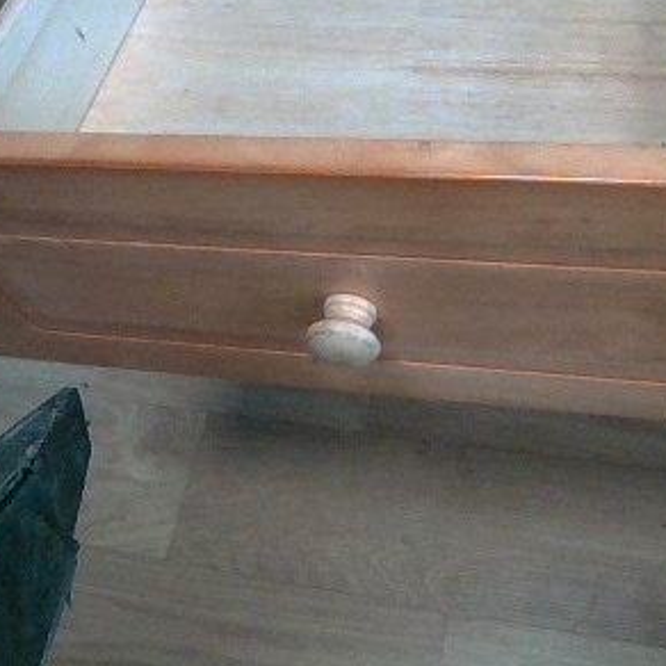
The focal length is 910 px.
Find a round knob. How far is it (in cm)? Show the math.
Pixel: (345, 338)
Endpoints: (343, 295), (343, 363)
Span in pixels = 363 - 295 = 68 px
Actual span: about 2.3 cm
Depth = focal length * actual span / span in pixels = 910 * 2.3 / 68 = 30.8 cm
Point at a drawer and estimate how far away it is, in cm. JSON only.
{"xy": [537, 76], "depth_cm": 41.4}
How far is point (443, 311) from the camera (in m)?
0.30
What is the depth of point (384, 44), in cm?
44.7
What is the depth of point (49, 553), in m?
0.09
